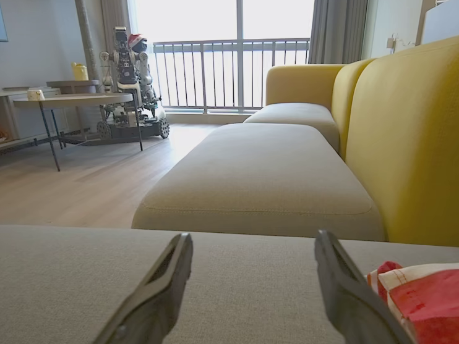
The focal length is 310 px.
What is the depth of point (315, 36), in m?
3.316
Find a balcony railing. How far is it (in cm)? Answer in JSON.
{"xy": [208, 72], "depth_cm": 375.4}
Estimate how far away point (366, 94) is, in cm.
115.4
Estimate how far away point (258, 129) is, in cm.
136.9
